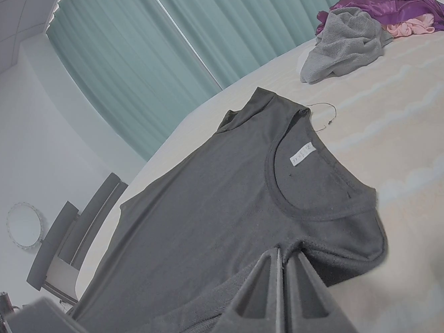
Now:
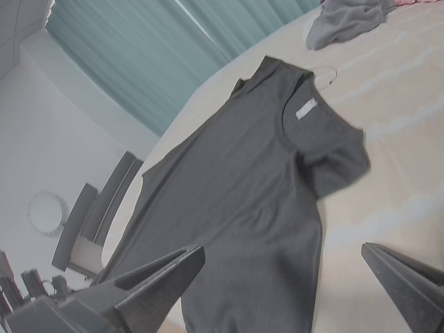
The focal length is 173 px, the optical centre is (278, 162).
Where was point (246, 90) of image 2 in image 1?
[235, 124]
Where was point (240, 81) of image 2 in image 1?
[230, 113]
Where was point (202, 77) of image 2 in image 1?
[194, 104]
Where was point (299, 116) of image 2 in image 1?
[294, 162]
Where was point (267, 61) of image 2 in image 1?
[259, 93]
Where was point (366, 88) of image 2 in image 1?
[372, 132]
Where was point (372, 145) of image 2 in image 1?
[387, 210]
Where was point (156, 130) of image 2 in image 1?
[143, 154]
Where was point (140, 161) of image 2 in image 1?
[124, 185]
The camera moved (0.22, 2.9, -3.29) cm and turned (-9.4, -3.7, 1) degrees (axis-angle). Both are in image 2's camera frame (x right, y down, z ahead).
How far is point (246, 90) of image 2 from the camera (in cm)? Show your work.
Same point in image 1: (235, 124)
Lens distortion: small
Without the rotation = (235, 124) rotated by (9.4, 3.7, -1) degrees = (244, 94)
Shift in y = 94 - 90 = 4 px, too small to triangulate
Depth by eye ≈ 39.6 cm
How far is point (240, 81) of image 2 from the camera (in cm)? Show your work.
Same point in image 1: (230, 113)
Lens distortion: too large to triangulate
Depth by eye ≈ 44.2 cm
